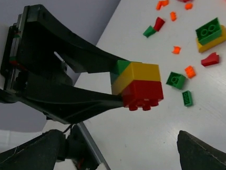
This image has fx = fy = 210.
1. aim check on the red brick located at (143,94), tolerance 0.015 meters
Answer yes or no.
no
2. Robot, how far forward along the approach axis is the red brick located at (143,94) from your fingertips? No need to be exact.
2 inches
